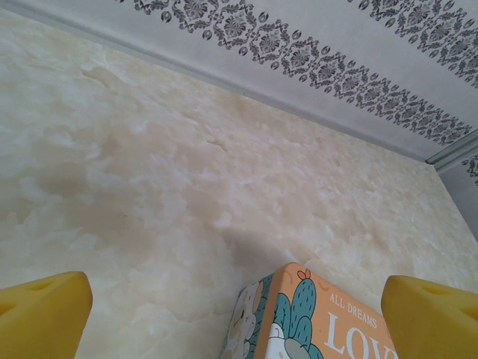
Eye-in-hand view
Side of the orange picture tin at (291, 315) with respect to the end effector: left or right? Horizontally, the orange picture tin is offset from the gripper to the right.
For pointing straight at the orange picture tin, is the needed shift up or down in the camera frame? Judging by the wrist camera, the tool tip reaches alignment with the orange picture tin by moving down.
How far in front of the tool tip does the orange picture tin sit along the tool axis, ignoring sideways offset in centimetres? To be level with the orange picture tin, the gripper must still advance 7.5 cm.
